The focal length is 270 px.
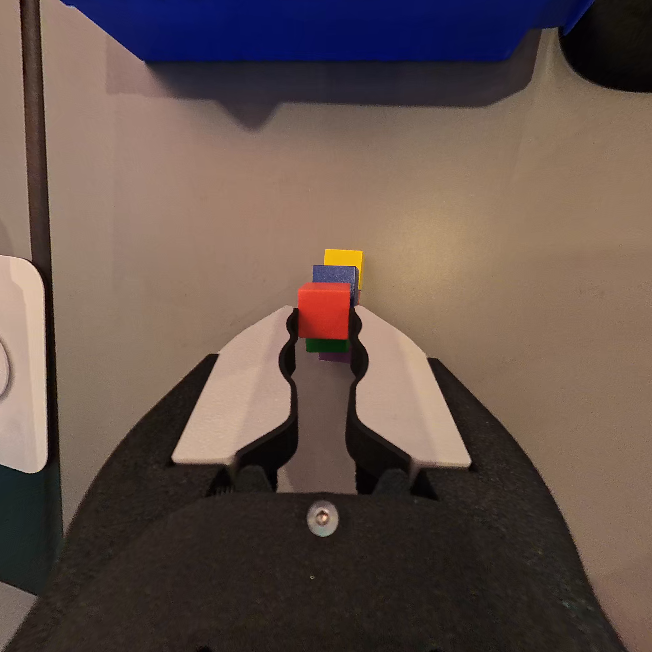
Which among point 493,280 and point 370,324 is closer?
point 370,324

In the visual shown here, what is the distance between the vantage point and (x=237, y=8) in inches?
6.00

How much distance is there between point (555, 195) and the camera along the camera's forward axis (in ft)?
0.569

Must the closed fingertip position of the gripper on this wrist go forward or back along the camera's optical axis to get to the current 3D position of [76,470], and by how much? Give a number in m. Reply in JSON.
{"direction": "forward", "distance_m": 0.140}

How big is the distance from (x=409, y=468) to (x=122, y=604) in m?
0.054

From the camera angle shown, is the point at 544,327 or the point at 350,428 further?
the point at 544,327

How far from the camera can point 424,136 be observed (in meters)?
0.184

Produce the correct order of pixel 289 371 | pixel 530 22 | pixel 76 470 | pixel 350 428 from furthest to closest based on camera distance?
pixel 76 470
pixel 530 22
pixel 289 371
pixel 350 428

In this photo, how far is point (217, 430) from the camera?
6.9 centimetres

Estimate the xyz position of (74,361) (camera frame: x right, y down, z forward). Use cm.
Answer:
(-24.6, 3.4, 26.7)

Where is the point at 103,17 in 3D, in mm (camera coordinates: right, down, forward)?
(-139, -193, 171)

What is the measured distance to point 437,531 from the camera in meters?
0.048

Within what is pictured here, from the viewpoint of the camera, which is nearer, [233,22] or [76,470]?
[233,22]

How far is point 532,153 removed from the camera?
0.568 feet

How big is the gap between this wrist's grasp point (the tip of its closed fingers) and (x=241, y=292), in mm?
107

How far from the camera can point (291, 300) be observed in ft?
0.710

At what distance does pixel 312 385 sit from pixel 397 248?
0.405ft

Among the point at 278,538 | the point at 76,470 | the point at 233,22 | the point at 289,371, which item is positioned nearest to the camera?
the point at 278,538

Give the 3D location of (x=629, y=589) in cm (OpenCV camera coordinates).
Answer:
(21.3, 18.5, 19.2)

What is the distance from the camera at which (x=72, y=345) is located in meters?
0.265

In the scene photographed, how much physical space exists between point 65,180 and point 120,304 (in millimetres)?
118

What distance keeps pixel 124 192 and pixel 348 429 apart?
0.277 metres

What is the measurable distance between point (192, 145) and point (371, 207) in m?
0.151

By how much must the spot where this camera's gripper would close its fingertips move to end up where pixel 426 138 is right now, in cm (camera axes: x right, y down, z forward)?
(6.8, -11.9, 4.0)

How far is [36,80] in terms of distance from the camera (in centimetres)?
23.6

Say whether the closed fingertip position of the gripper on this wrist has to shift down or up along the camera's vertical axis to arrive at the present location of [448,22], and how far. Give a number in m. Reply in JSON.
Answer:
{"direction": "up", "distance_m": 0.153}

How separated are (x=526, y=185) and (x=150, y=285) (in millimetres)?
295
